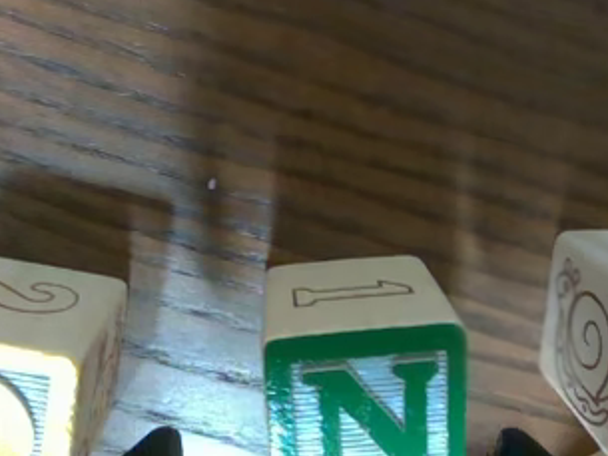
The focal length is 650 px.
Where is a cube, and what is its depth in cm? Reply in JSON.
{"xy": [363, 333], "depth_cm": 9.1}
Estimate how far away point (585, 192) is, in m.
0.12
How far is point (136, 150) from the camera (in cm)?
11.1
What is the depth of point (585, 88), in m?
0.11
